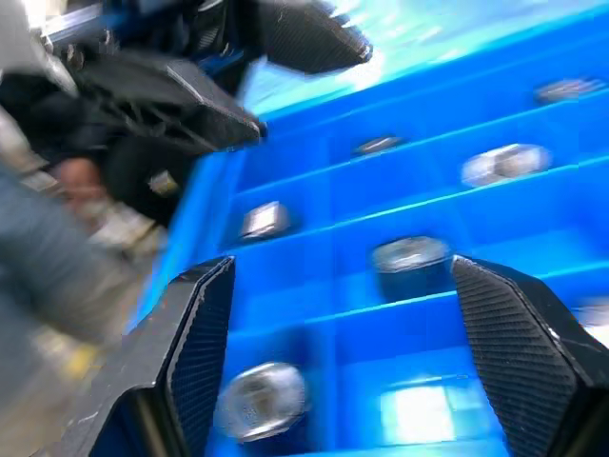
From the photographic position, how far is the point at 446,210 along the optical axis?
0.559 feet

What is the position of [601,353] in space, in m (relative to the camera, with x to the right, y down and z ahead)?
(0.051, 0.021, 0.062)

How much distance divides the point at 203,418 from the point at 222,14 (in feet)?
0.448

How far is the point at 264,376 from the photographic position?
0.140 m

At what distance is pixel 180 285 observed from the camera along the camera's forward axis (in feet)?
0.261

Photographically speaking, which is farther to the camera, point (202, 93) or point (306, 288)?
point (306, 288)

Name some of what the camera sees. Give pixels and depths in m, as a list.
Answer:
- roller (408, 254): 0.164 m

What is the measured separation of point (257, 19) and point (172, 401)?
137 mm

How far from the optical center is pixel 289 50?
0.148 metres

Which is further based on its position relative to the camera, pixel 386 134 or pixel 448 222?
pixel 386 134

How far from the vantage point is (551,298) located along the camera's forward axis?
7.4 cm

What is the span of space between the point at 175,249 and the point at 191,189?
48mm

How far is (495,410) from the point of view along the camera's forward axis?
0.082 meters

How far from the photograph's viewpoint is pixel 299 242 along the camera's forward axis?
7.12 inches

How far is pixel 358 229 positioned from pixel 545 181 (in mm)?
84

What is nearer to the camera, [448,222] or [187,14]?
[187,14]

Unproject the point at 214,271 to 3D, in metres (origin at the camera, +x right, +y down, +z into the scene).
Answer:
(-0.019, 0.010, 0.087)

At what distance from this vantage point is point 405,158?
7.80 inches
